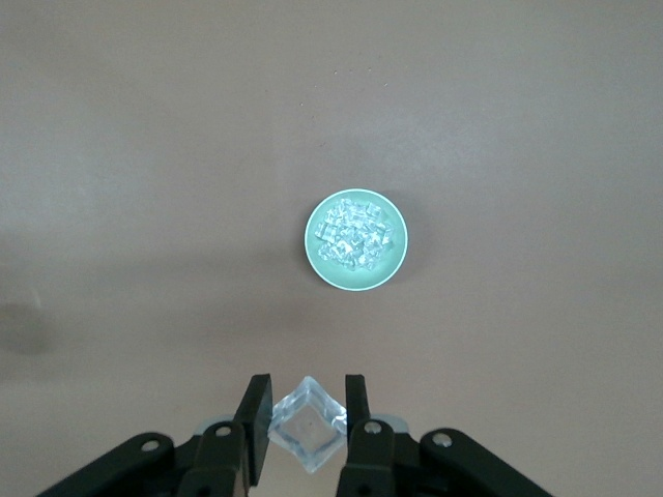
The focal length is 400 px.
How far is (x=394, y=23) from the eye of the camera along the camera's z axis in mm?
534

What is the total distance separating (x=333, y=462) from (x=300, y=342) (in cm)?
20.5

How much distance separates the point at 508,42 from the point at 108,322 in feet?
2.310

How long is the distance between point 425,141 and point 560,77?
198 mm

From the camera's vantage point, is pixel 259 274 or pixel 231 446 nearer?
pixel 231 446

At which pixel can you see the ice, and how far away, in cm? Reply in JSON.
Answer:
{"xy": [308, 422], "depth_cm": 18.4}

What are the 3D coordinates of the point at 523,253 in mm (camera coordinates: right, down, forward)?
(271, 4, 571)

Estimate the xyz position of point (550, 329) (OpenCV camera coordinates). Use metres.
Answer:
(0.319, 0.117, 0.586)

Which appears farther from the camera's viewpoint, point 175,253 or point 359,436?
point 175,253

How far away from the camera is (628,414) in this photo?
0.600 meters

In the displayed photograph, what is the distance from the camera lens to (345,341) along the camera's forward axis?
1.974ft

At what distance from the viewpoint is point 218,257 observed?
0.591 m

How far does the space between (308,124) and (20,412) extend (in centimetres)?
64.9

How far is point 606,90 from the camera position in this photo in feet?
1.753

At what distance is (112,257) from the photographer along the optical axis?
1.962 ft

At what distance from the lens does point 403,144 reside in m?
0.557

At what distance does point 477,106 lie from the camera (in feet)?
1.787
